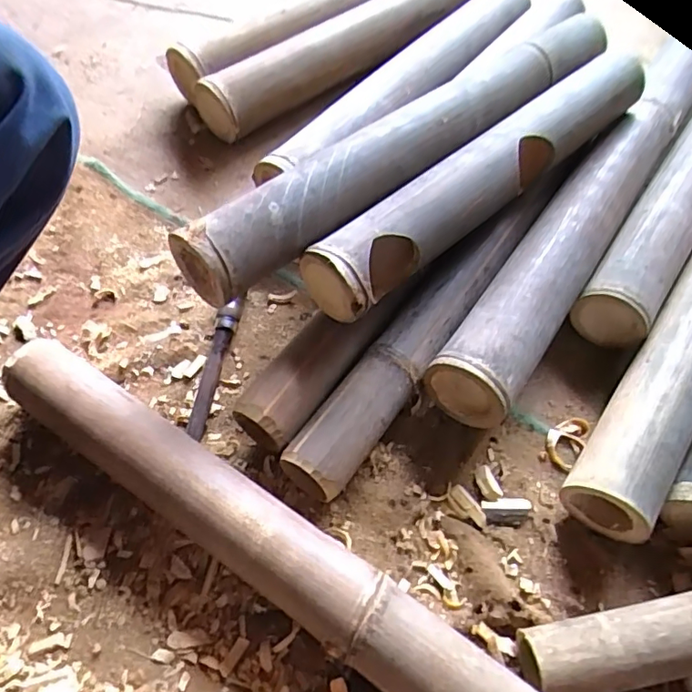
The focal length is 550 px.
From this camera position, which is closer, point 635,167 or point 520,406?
point 520,406

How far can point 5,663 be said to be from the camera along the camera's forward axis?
0.41 m

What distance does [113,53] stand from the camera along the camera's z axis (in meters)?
0.79

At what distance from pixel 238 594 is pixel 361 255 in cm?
29.5

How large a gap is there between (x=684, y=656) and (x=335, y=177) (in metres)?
0.46

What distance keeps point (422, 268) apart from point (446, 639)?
0.31 meters

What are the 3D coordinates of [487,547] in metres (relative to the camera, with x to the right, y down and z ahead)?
(0.121, 0.172, 0.472)

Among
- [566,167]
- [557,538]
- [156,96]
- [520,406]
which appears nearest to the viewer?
[557,538]

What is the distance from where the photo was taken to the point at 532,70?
61.1 centimetres

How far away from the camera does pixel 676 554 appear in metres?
0.48

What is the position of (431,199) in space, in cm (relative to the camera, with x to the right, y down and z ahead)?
(7.7, -13.2, 50.0)

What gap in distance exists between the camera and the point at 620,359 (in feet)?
1.88

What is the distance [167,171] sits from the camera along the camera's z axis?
0.67 metres

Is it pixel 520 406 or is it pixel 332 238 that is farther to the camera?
pixel 520 406

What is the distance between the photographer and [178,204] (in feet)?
2.18

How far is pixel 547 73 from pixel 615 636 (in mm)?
564

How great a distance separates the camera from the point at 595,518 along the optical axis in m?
0.48

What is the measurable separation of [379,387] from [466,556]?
0.524ft

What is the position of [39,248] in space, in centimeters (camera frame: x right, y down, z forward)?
(-33.4, -10.7, 60.2)

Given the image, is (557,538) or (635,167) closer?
(557,538)

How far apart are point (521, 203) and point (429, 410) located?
0.26 meters

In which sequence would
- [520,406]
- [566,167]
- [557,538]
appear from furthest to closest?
[566,167] > [520,406] > [557,538]

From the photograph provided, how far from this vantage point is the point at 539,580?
46.6 cm
